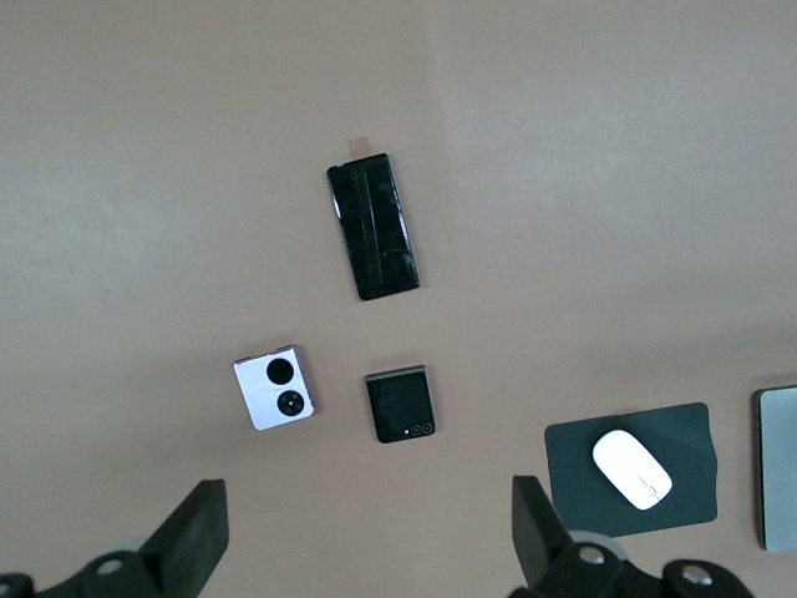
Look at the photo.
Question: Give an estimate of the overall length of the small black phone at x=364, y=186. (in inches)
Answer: 6.0

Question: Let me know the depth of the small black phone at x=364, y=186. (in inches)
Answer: 21.3

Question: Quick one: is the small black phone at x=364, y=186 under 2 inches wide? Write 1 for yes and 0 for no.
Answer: 0

